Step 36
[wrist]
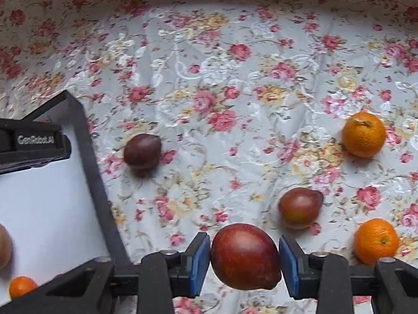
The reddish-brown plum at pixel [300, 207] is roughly 4 cm across.
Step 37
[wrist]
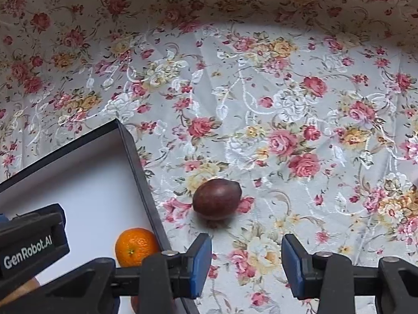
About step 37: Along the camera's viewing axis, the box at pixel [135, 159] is 26 cm out.
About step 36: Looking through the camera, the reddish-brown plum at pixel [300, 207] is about 25 cm away.
